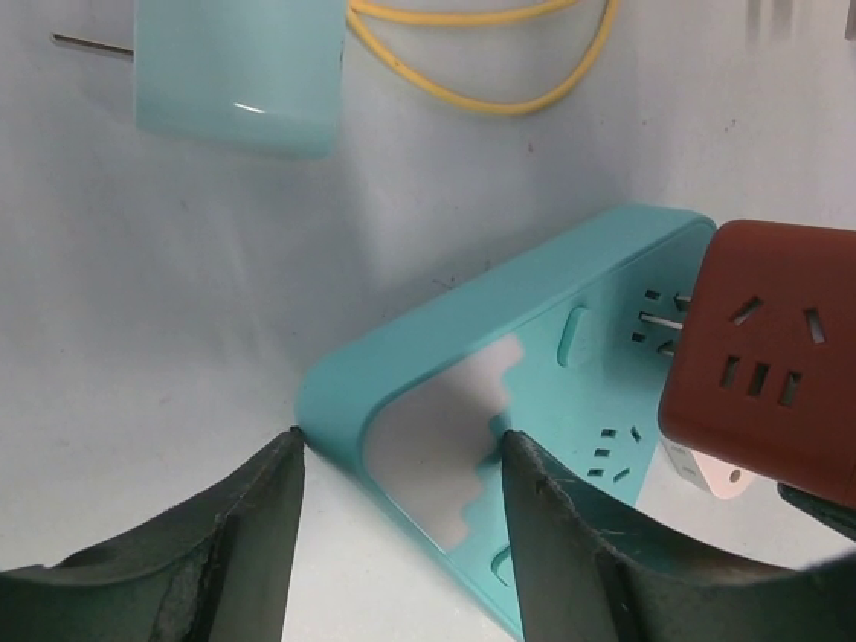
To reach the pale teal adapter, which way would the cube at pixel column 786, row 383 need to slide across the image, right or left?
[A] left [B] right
A
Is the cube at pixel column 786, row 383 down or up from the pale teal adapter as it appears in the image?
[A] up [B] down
B
